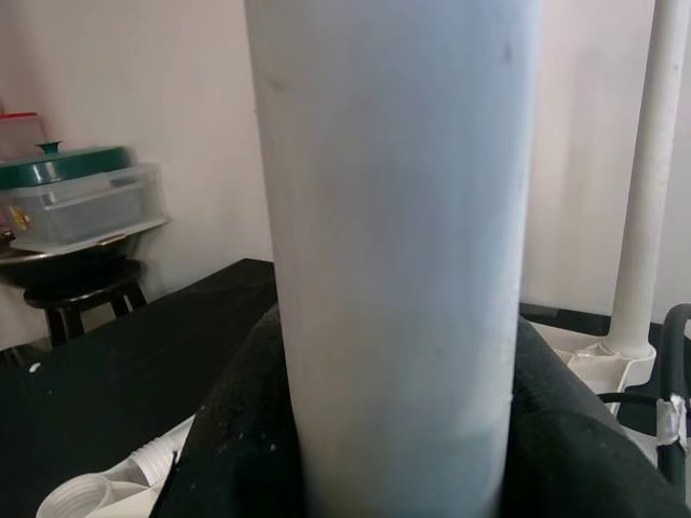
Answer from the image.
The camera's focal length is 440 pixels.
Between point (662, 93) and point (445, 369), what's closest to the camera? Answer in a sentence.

Point (445, 369) is nearer the lens.

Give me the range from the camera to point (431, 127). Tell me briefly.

Depth: 5.0 centimeters.

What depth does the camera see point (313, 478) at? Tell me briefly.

Around 6.0 centimeters.

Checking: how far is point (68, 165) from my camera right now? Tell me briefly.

Roughly 88.6 centimeters.

